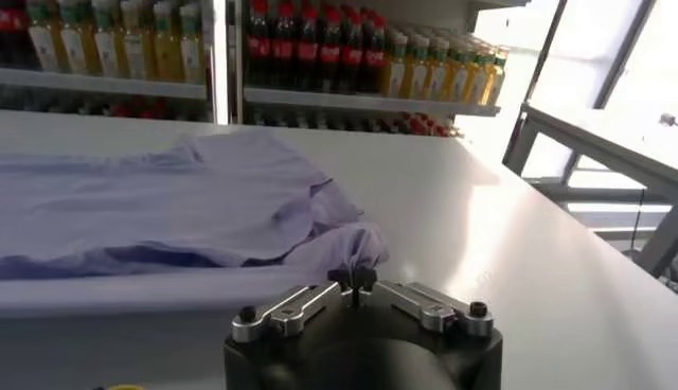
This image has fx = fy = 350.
Prompt: Estimate depth: the fabric seen at <190, 200>.
a. 40 inches
b. 68 inches
c. 23 inches
d. 14 inches
Response: d

Prompt: Tell me the distance from the viewpoint to the surface at <519, 162>.
a. 45 inches
b. 71 inches
c. 18 inches
d. 29 inches
Response: a

Prompt: How far does the camera sit from the surface at <398, 43>?
a. 42 inches
b. 22 inches
c. 11 inches
Response: a

Prompt: From the camera, how far is the surface at <433, 46>?
a. 20 inches
b. 64 inches
c. 44 inches
d. 29 inches
Response: c

